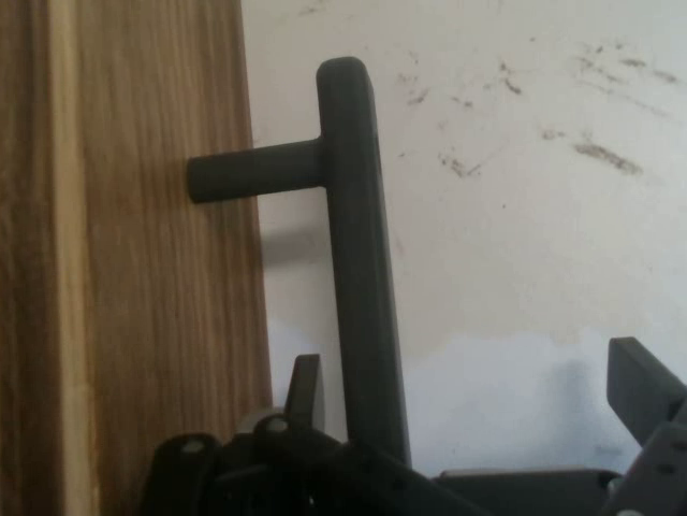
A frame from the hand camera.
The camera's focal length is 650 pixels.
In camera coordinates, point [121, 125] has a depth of 0.148 metres.
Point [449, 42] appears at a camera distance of 0.247 metres.
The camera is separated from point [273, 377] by 0.244 metres.
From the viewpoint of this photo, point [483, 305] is 0.231 metres away.
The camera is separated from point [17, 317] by 0.120 metres.
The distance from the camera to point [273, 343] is 0.246 metres.
